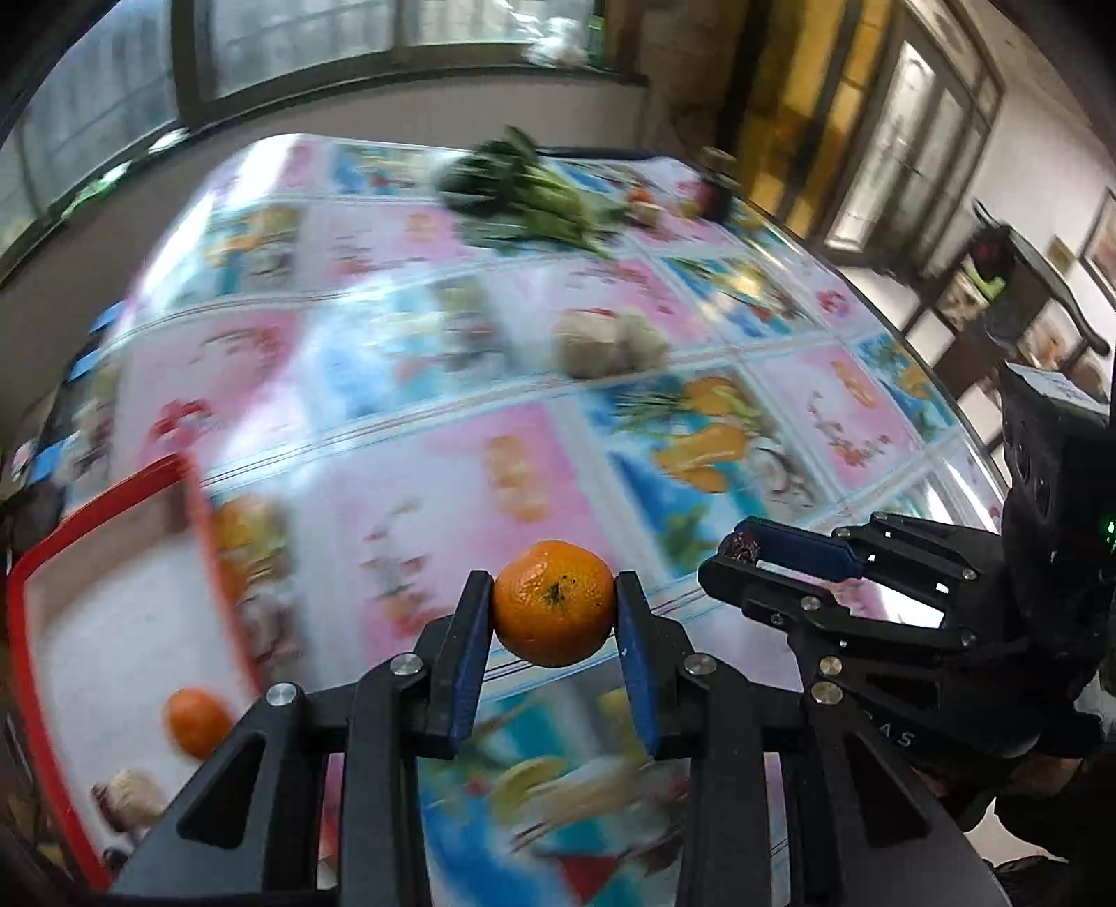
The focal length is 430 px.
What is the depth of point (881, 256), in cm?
215.5
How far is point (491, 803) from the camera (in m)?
0.138
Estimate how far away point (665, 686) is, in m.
0.074
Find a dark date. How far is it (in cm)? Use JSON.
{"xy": [741, 546], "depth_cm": 16.2}
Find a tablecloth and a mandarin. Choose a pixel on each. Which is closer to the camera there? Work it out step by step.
Tablecloth: at (419, 454), depth ≈ 22.5 cm
Mandarin: at (555, 602), depth ≈ 10.4 cm
Comparison: 10.4 < 22.5
Answer: mandarin
